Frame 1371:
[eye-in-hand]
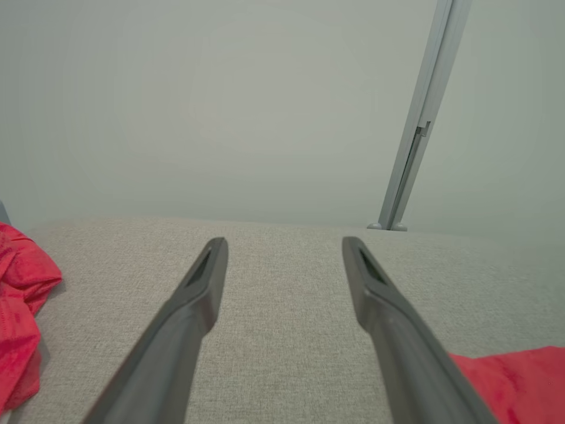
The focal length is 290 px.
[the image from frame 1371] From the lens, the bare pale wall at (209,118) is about 0.635 metres away.
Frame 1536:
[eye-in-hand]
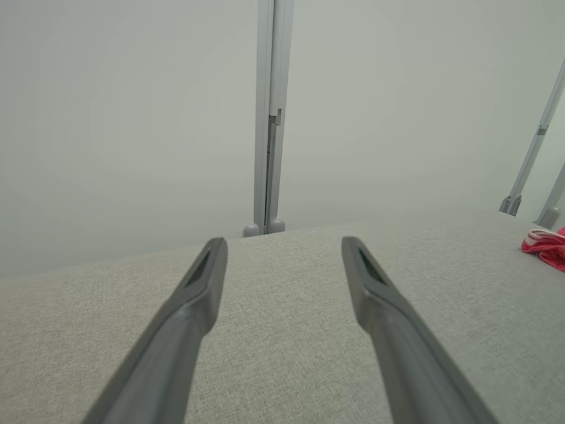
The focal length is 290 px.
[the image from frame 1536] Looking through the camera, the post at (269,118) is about 0.633 metres away.
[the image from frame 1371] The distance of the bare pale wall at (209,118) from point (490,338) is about 0.609 metres.
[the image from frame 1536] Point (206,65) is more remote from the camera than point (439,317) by 0.286 metres.
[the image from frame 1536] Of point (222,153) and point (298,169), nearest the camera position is point (222,153).
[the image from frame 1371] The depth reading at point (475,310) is 0.276 metres.
